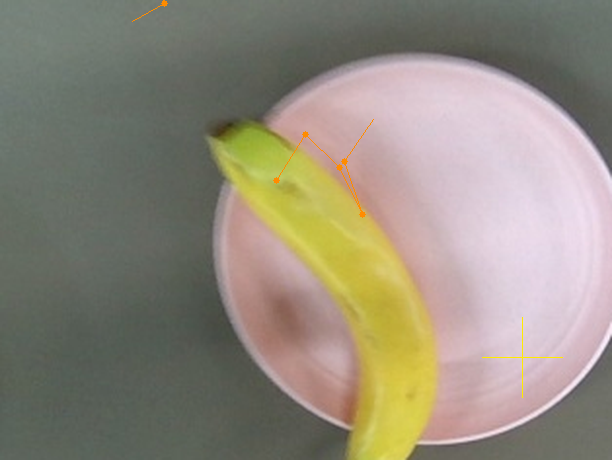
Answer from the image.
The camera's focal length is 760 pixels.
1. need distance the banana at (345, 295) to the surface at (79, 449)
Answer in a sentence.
The distance from the banana at (345, 295) to the surface at (79, 449) is 23 cm.
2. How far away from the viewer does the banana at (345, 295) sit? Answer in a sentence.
Measured from the camera, the banana at (345, 295) is 35 cm away.
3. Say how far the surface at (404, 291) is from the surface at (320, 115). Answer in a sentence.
The direct distance between the surface at (404, 291) and the surface at (320, 115) works out to 9 cm.
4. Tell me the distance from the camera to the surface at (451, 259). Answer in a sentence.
The camera is separated from the surface at (451, 259) by 38 cm.
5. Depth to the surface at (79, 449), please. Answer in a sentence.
The surface at (79, 449) is at a depth of 48 cm.
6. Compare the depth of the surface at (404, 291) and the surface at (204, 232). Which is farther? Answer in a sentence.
As for the surface at (404, 291) and the surface at (204, 232), the farther away is the surface at (204, 232).
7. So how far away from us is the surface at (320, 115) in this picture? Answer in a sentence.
Seen from the camera, the surface at (320, 115) lies at a depth of 36 cm.
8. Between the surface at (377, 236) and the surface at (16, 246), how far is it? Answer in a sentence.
A straight line from the surface at (16, 246) to the surface at (377, 236) would be 21 cm long.
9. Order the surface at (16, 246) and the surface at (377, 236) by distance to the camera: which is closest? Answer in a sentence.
From the camera's viewpoint, the closer of the surface at (16, 246) and the surface at (377, 236) is the surface at (377, 236).
